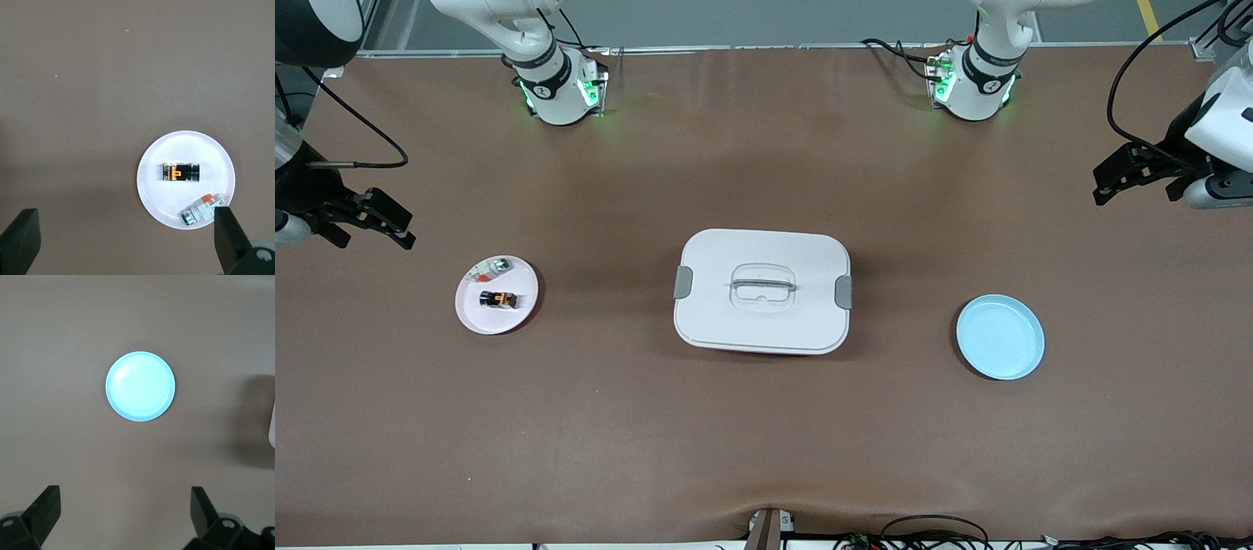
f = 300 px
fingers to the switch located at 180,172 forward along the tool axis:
36.7 cm.
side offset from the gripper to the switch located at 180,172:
Right: 7.6 cm.
